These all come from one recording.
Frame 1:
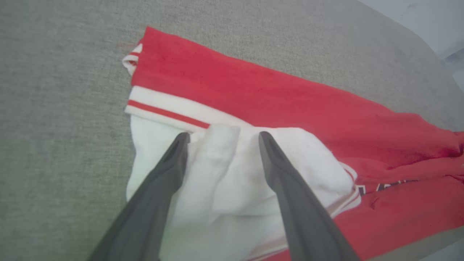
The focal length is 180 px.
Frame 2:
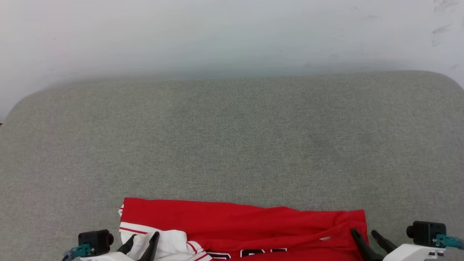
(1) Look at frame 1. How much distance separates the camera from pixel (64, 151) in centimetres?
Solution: 9.7 cm
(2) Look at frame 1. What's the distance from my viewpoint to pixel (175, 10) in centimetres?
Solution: 16.0 cm
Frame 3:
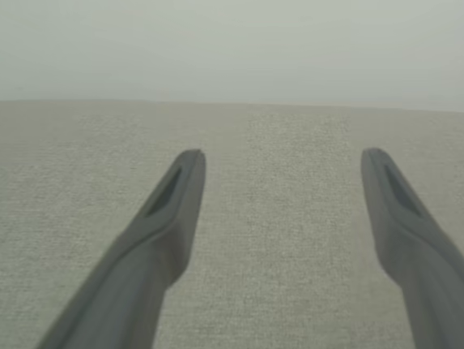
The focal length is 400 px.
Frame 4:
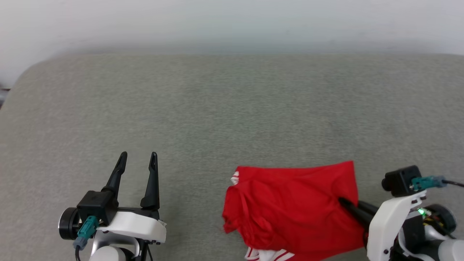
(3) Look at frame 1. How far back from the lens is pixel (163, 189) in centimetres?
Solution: 6.8 cm
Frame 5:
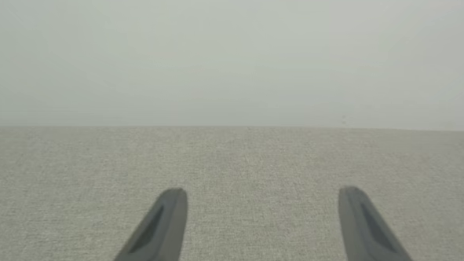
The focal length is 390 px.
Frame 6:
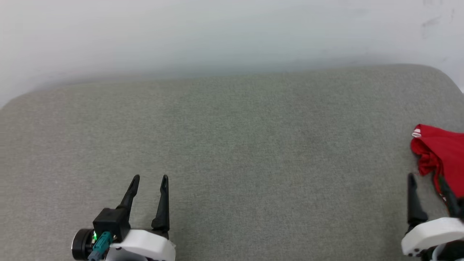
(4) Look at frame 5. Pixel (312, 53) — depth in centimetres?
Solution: 58.9 cm
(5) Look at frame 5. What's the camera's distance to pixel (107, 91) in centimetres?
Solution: 59.9 cm
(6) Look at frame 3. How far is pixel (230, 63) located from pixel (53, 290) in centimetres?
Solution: 41.6 cm
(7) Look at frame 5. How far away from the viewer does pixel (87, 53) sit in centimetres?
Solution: 57.5 cm
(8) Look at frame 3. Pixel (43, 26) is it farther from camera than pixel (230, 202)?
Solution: Yes
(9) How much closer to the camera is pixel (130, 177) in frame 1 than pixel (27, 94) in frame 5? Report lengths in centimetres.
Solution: 49.3 cm
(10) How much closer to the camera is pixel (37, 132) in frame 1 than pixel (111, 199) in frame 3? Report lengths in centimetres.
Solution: 21.0 cm
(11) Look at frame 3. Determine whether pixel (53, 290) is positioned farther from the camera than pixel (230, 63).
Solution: No
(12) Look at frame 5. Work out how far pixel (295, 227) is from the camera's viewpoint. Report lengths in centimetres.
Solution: 28.2 cm
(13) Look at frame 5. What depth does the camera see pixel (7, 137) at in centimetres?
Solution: 42.6 cm
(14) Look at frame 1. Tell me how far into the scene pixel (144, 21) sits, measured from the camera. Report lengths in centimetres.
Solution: 14.3 cm
